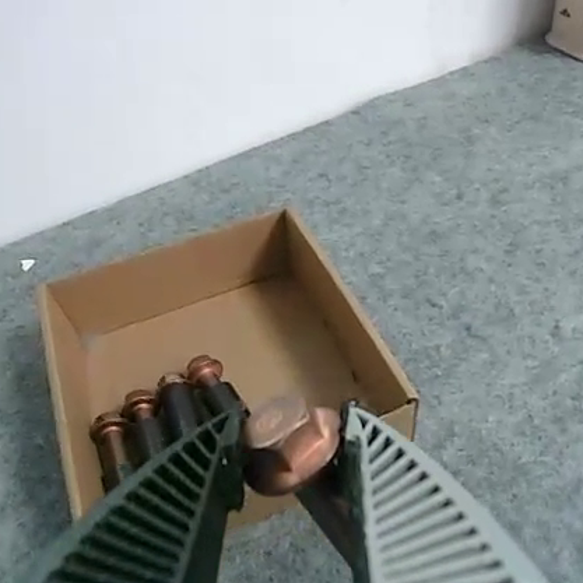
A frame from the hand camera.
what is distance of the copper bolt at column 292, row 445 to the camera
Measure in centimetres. 12.3
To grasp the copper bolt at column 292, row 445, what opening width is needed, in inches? 0.7
